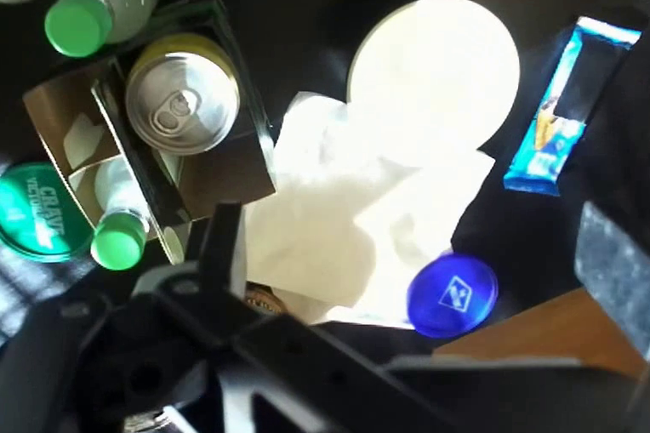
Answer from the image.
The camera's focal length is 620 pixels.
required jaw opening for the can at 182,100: 54 mm
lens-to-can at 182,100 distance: 305 mm
